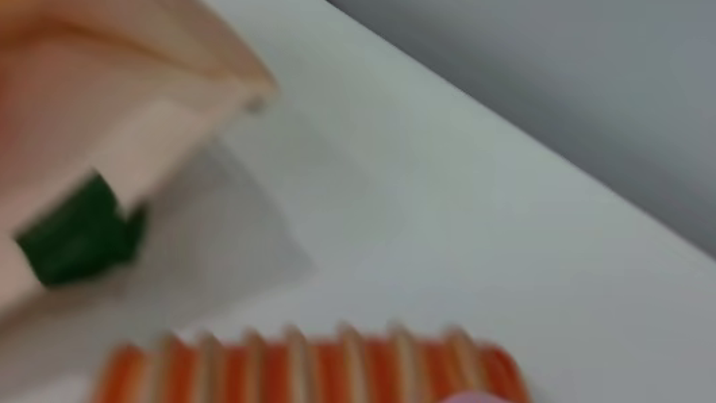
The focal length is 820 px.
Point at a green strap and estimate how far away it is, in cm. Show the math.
Location: (85, 235)
Edges: (60, 204), (110, 267)
Apparent span = √((110 − 60)² + (267 − 204)²) = 80 px
Actual span ≈ 3.3 cm
Depth = focal length × actual span / apparent span = 820 × 3.3 / 80 = 33.8 cm
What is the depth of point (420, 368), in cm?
28.3
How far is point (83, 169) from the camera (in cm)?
34.9
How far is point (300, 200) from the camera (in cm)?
40.2
